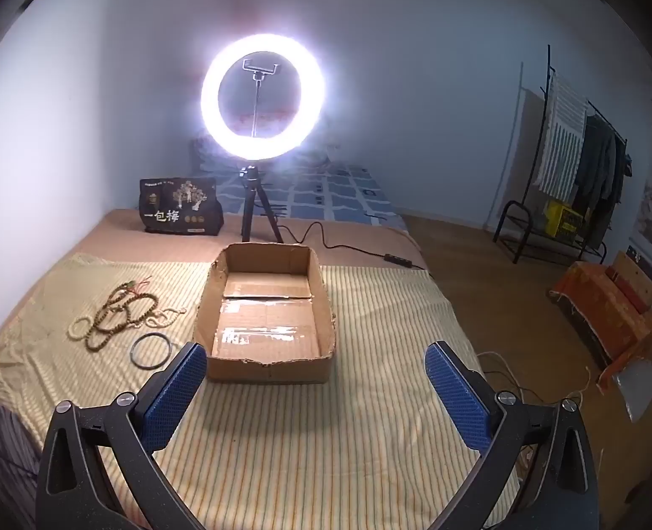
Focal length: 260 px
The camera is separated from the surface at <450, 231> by 1752 mm.
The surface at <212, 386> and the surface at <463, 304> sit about 1086 mm from each other.
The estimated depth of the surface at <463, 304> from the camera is 1051 mm.
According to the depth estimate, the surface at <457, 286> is 1169 mm from the camera.
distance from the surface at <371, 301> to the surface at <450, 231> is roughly 1571 mm
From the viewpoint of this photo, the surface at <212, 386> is 280 mm away.
